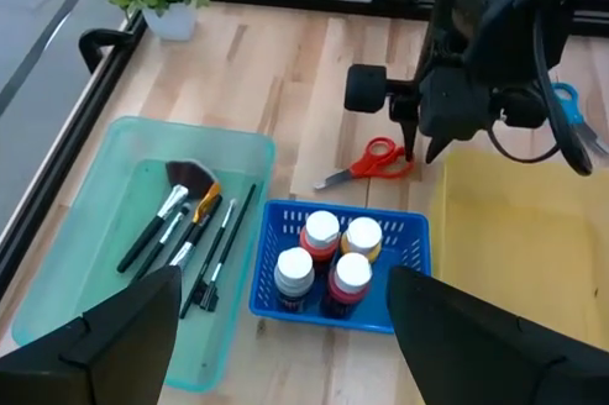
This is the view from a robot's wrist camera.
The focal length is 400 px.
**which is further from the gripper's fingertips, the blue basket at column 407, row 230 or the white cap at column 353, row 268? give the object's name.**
the blue basket

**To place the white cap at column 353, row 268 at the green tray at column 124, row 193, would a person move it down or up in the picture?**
up

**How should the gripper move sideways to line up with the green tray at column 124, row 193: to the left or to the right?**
left

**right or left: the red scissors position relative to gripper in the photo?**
right

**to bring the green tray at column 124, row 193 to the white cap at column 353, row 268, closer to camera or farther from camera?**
closer

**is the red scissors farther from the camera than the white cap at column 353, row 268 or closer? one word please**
farther

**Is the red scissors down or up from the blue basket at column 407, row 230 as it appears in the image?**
up

